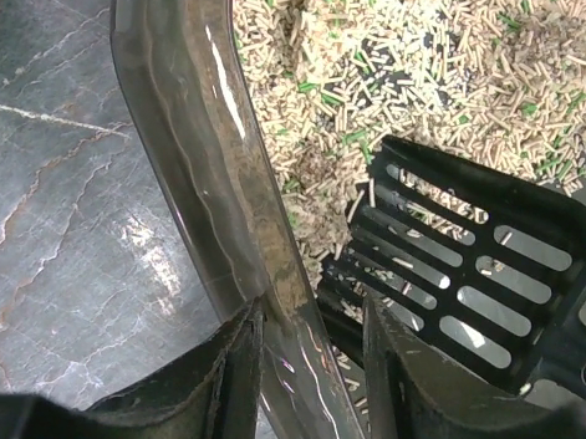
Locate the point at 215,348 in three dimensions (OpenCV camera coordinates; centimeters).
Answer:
(-1.6, 2.7, 10.2)

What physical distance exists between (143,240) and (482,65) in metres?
0.18

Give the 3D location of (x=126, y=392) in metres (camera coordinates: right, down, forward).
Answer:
(-0.028, 0.029, 0.082)

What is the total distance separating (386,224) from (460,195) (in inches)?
1.62

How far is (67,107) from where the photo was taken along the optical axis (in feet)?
0.72

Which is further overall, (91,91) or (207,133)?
(91,91)

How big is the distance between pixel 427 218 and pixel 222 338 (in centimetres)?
15.2

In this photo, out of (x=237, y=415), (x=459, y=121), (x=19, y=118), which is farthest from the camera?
(x=459, y=121)

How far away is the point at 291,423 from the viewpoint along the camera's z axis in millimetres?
178

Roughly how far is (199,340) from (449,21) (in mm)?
194

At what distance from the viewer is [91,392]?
23.4 cm

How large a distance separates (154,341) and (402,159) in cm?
14.7

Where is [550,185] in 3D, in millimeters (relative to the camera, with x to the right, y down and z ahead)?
(137, -18, 253)

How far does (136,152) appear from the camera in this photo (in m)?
0.22

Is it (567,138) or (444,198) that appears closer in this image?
(444,198)

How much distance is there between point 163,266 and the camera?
0.760 ft

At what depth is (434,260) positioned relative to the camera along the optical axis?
22.5 centimetres

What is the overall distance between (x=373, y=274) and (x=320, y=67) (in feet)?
0.33

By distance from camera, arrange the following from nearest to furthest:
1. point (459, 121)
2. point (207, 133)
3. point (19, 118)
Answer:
1. point (207, 133)
2. point (19, 118)
3. point (459, 121)

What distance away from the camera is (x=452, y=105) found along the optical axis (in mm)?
236

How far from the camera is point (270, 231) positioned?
0.15m

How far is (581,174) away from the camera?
0.25 metres

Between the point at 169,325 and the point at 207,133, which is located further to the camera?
the point at 169,325
